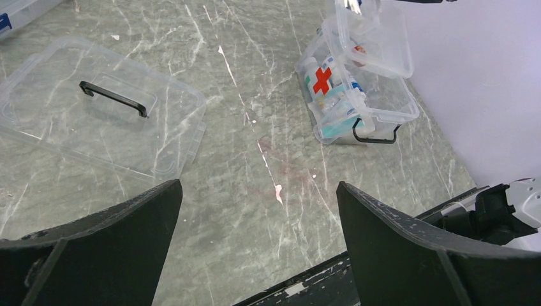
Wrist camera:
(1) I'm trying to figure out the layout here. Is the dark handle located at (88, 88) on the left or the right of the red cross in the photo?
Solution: left
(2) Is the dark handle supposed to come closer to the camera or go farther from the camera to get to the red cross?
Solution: farther
